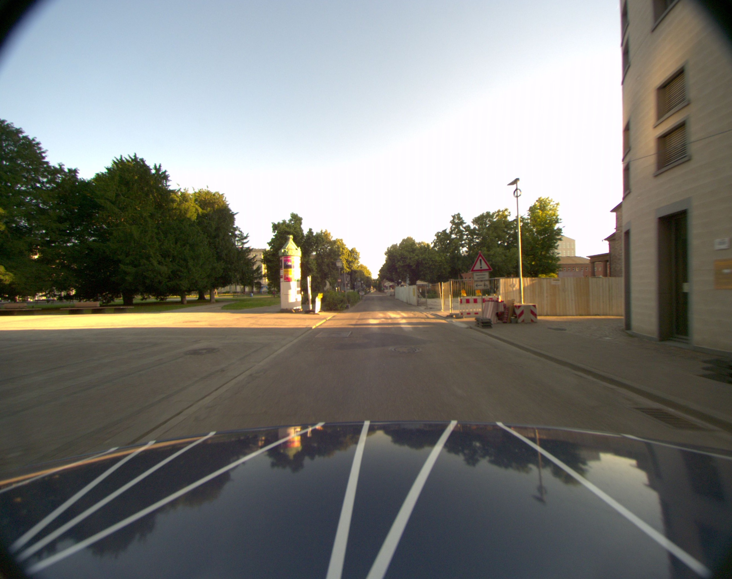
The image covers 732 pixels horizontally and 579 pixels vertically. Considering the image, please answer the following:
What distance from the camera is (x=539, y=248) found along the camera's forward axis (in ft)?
194

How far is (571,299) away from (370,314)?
1107cm

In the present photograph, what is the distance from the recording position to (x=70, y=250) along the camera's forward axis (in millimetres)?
22016

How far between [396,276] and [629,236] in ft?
184

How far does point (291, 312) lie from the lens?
17220 millimetres

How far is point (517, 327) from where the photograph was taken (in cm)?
1051

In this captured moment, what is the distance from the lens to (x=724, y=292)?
499cm

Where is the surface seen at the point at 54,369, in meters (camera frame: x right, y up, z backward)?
(-6.63, -1.63, -5.44)

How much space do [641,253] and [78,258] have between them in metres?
36.9

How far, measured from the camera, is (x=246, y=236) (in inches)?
1338

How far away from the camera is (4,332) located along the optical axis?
1066 cm

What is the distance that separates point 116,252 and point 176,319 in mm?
14506

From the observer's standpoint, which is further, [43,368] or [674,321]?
[674,321]

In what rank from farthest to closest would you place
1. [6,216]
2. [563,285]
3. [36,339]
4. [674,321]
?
[6,216] → [563,285] → [36,339] → [674,321]

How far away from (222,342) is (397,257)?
38.7 meters

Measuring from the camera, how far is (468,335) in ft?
31.4

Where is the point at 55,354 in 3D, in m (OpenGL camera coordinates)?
(-8.30, -1.63, -6.83)

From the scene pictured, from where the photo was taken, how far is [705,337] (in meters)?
5.31

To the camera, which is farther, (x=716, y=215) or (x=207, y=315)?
(x=207, y=315)

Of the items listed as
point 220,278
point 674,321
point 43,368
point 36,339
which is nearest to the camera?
point 43,368

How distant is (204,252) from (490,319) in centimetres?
2613

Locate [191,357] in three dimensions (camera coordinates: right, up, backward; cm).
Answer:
(-438, -162, -639)

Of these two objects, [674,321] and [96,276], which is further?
[96,276]
